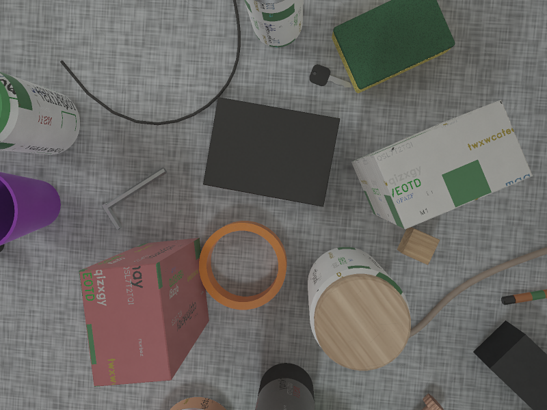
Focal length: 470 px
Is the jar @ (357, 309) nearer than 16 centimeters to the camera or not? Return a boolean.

false

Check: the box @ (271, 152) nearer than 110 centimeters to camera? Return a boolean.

true

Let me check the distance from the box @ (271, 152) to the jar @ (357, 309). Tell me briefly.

Looks like 19.4 centimeters.

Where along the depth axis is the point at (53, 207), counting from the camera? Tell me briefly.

It's about 50.6 centimeters away.

